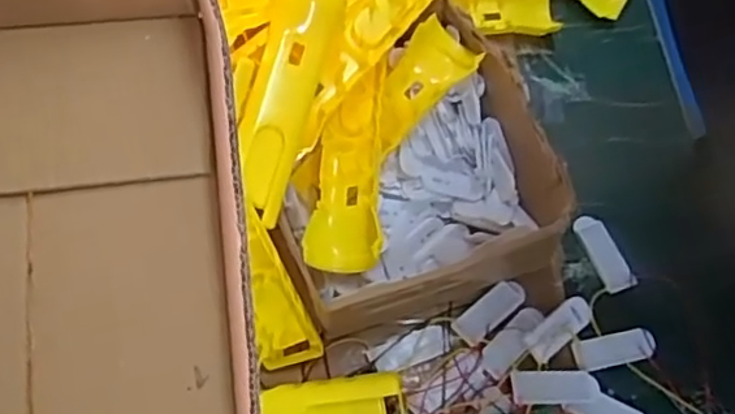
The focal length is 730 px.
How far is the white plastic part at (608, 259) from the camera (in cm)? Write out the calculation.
Edge pixels: (581, 216), (624, 290)
True span ~ 6.2 cm
Span in pixels = sqrt((624 - 581)**2 + (290 - 216)**2) = 86 px
Depth = focal length * true span / span in pixels = 730 * 6.2 / 86 = 52.6 cm
